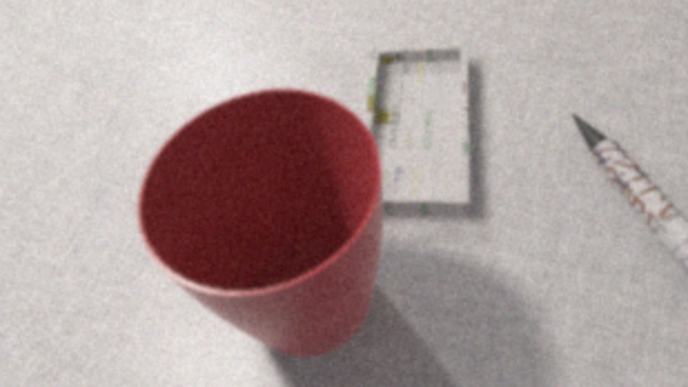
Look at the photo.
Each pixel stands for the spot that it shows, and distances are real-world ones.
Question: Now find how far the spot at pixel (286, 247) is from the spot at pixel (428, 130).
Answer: 10 centimeters

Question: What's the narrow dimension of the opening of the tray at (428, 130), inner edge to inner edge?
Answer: 5 centimeters

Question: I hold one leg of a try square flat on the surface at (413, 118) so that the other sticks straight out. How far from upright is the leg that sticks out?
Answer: 0°

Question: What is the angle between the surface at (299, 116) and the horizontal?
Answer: 86°

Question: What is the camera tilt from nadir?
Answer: 35°

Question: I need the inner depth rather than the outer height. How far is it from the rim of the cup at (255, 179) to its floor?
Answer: 9 centimeters

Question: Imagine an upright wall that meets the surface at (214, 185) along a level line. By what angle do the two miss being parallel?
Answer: 8°

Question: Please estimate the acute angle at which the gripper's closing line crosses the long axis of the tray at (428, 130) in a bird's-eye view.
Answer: 81°

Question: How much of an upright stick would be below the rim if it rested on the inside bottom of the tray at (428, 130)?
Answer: 1 centimeter

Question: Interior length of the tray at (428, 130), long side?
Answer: 10 centimeters

